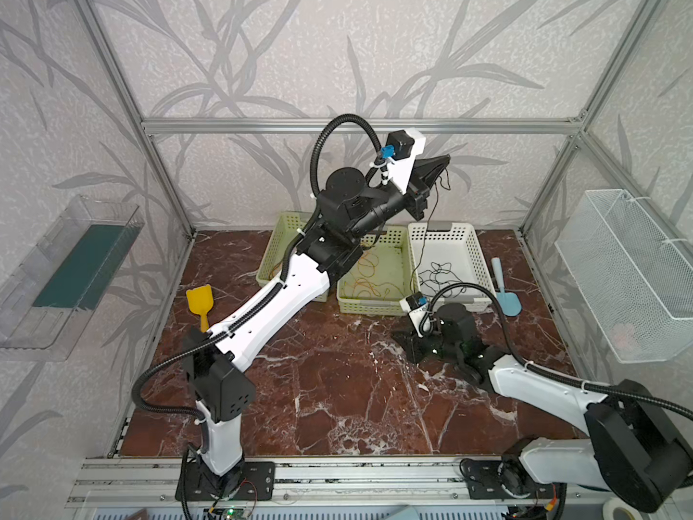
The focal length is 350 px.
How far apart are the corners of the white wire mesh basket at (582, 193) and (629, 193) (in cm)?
9.5
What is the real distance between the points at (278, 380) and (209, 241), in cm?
56.5
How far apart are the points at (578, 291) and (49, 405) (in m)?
1.168
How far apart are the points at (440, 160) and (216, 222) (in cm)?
91.9
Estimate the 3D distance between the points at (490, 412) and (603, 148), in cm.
72.8
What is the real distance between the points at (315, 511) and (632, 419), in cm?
58.9
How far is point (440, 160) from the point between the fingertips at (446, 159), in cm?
2.1
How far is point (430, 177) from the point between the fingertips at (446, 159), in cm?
3.9
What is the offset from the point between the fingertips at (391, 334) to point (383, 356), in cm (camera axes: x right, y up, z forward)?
-1.3, -7.4, 7.3
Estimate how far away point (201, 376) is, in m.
0.497
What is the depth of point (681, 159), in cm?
71.9
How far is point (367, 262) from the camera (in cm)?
114.3
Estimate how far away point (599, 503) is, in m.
0.731
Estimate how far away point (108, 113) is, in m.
0.861
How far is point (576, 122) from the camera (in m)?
0.954
